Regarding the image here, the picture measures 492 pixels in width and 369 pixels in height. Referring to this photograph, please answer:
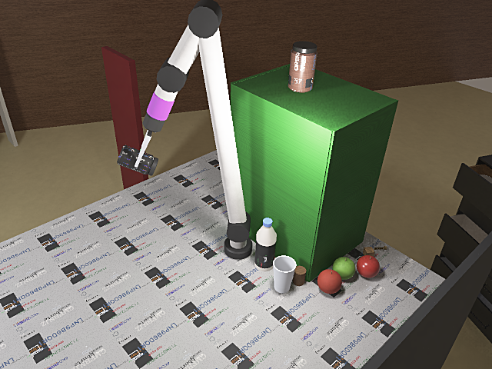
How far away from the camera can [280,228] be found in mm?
1444

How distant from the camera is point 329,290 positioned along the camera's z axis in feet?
4.503

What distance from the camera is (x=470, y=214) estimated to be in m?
2.416

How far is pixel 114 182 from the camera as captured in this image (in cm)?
348.6

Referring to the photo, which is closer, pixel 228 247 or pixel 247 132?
pixel 247 132

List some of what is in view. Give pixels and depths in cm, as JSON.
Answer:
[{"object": "cup", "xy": [283, 277], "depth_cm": 135.1}, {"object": "jar", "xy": [302, 66], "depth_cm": 126.3}]

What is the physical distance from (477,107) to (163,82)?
465.6cm

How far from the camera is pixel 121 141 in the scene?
2870mm

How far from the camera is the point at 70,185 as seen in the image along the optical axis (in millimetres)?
3433

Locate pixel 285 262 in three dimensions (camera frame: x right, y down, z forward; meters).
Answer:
(0.126, 0.249, 1.402)

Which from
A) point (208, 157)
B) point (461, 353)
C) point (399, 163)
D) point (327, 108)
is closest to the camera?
point (327, 108)

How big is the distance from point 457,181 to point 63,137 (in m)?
3.306

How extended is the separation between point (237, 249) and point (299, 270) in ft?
0.747

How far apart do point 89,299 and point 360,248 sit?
0.931 metres

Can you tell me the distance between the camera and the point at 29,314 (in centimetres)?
130.6

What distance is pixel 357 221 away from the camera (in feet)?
4.912

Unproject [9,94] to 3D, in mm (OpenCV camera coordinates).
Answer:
(-2095, -801, 3899)

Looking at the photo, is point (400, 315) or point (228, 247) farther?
point (228, 247)
